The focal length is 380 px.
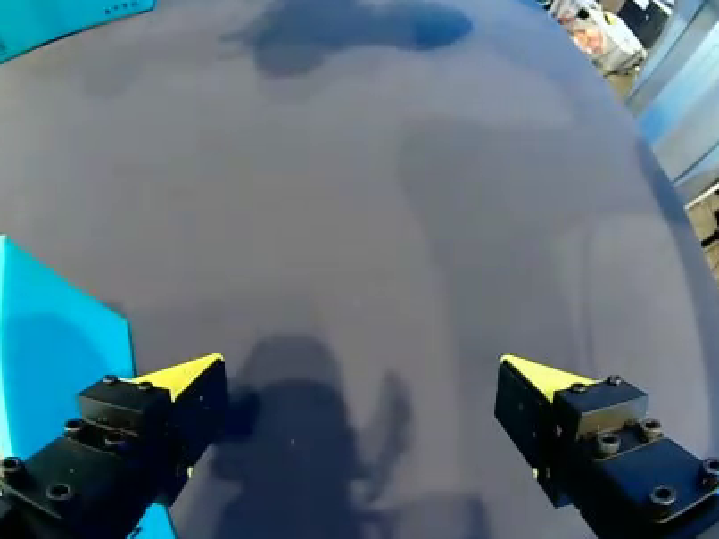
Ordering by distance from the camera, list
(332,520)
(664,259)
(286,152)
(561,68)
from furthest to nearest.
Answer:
(561,68) > (664,259) > (286,152) > (332,520)

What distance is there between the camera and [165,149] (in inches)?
11.50

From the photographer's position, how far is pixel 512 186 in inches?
13.02

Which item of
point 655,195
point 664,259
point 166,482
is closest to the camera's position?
point 166,482

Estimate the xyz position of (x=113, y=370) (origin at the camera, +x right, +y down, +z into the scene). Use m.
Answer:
(-0.155, 0.069, 0.197)

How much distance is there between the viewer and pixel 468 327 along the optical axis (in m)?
0.277

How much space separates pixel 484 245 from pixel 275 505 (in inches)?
10.11

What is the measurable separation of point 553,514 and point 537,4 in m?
0.744

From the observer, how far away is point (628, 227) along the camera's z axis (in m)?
0.339

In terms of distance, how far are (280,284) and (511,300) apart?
0.594 feet

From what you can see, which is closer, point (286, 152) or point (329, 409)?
point (329, 409)

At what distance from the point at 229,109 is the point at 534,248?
1.011 ft

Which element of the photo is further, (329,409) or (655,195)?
(655,195)

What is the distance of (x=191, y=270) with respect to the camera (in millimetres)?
262

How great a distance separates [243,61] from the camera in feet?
1.118

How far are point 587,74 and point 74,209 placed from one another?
66.6cm

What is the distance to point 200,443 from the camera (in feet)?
0.294

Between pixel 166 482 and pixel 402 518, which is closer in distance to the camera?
pixel 166 482

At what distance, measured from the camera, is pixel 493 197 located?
322mm

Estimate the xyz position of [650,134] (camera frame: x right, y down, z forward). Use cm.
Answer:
(64.2, -27.0, 60.7)

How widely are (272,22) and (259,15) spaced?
2.5 cm

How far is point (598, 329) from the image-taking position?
0.292 metres

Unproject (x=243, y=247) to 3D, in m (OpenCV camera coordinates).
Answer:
(-0.087, -0.015, 0.274)
